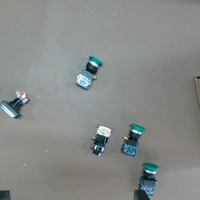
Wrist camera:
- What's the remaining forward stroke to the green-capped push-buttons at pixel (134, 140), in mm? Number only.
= 369
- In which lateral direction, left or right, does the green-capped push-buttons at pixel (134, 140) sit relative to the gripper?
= right
